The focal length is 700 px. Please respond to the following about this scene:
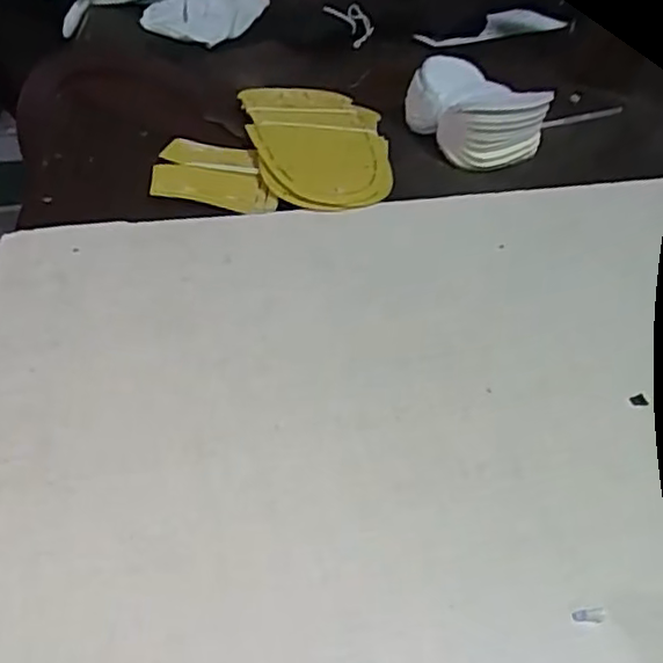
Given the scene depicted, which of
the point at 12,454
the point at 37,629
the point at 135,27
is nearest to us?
the point at 37,629

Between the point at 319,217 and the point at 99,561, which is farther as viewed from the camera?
the point at 319,217

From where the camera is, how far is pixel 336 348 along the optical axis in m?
0.362

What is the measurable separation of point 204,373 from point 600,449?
0.192 metres

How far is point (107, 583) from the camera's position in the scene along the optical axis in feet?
0.847

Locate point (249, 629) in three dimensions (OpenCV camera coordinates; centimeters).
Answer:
(-2.9, 10.6, 25.0)

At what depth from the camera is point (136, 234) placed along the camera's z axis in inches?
16.85

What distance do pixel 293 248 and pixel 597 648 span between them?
10.58 inches

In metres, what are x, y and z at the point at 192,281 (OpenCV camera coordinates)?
(-0.079, -0.029, 0.399)

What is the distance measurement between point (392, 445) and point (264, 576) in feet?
0.282

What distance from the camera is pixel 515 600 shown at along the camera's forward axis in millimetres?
263

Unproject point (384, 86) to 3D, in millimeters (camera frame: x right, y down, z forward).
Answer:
(48, -224, 642)

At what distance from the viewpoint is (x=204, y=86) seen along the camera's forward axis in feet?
2.012

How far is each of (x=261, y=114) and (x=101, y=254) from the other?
0.204 metres

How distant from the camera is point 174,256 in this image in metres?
0.415

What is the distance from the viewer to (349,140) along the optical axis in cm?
52.5

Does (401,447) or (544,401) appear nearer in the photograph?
(401,447)

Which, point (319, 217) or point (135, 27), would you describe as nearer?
point (319, 217)

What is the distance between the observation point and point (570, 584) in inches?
10.66

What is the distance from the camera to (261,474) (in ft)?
0.985

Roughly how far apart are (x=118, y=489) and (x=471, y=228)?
0.940 ft

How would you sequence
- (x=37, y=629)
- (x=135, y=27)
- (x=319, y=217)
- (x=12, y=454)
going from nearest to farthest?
(x=37, y=629) < (x=12, y=454) < (x=319, y=217) < (x=135, y=27)

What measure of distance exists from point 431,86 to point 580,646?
0.451 metres
